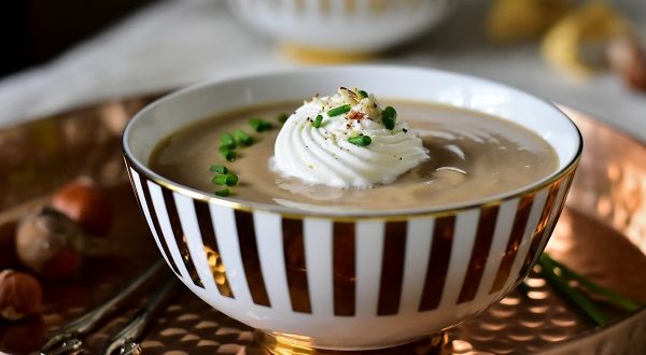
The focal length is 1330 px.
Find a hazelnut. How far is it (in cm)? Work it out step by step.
Position in the image: (50, 243)
Endpoints: (25, 216), (73, 272)
Span in the image = √((73 − 25)² + (272 − 216)²) = 74 px
Real span ≈ 2.4 cm
Depth = focal length × real span ÷ span in the image = 1330 × 2.4 ÷ 74 = 43.1 cm
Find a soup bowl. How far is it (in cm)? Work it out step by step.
Position in the image: (349, 246)
Endpoints: (149, 221), (556, 221)
Span in the image = 556 − 149 = 407 px
Real span ≈ 10.8 cm
Depth = focal length × real span ÷ span in the image = 1330 × 10.8 ÷ 407 = 35.3 cm
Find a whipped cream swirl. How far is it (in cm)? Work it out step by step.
Position in the image: (337, 148)
Endpoints: (276, 140), (427, 151)
Span in the image = √((427 − 276)² + (151 − 140)²) = 151 px
Real span ≈ 4.4 cm
Depth = focal length × real span ÷ span in the image = 1330 × 4.4 ÷ 151 = 38.8 cm
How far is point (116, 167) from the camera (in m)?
0.505
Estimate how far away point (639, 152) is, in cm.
47.4
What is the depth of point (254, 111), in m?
0.446
